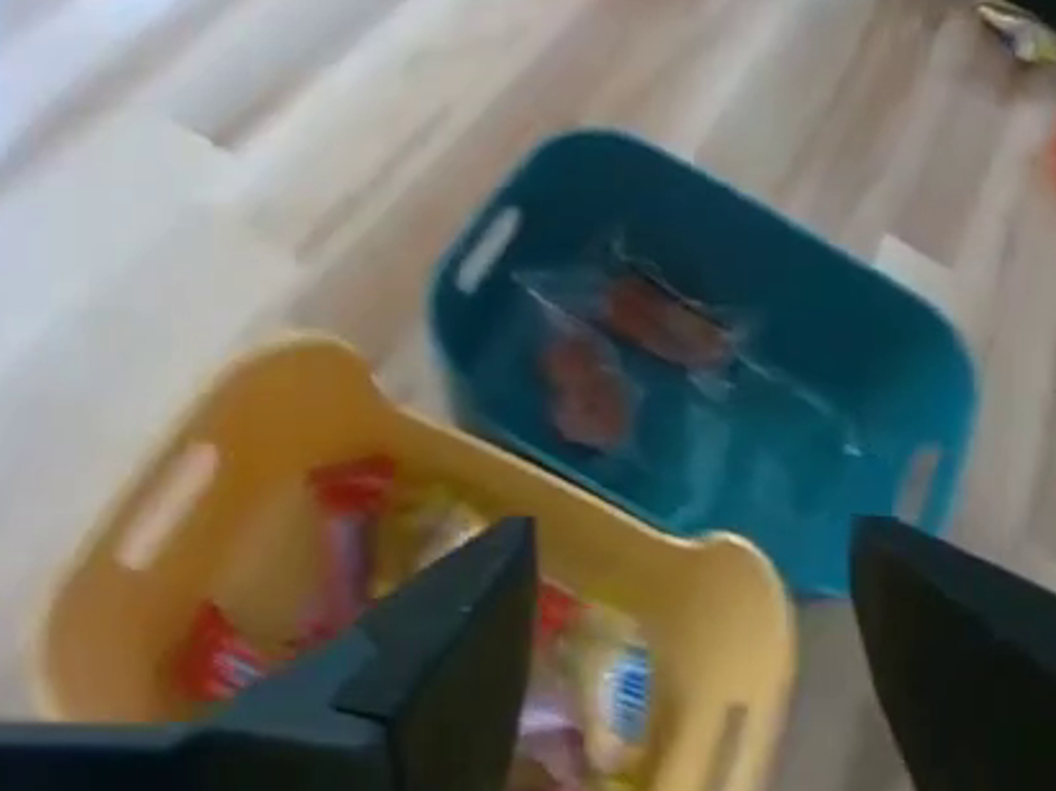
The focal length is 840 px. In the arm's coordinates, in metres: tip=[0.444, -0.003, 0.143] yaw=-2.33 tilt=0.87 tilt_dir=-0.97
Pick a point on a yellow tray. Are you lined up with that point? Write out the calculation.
Yellow tray: pixel (140, 558)
Going straight down, the gripper lands at: (550, 712)
Gap right in the picture ≈ -0.101 m
Gap up in the picture ≈ 0.027 m
Picture right, in the arm's axes = (cos(yaw), sin(yaw)) = (cos(-2.33), sin(-2.33)) = (-0.688, -0.725)
Picture up, in the arm's axes = (-sin(yaw), cos(yaw)) = (0.725, -0.688)
Move = gap right × picture right + gap up × picture up = -0.101 × (-0.688, -0.725) + 0.027 × (0.725, -0.688) = (0.089, 0.055) m
Target = tip + move = (0.444, -0.003) + (0.089, 0.055) = (0.533, 0.052) m
Distance to move = √(0.089² + 0.055²) = 0.105 m
Lined up (within 0.02 m)? 0.105 ≥ 0.02, so no
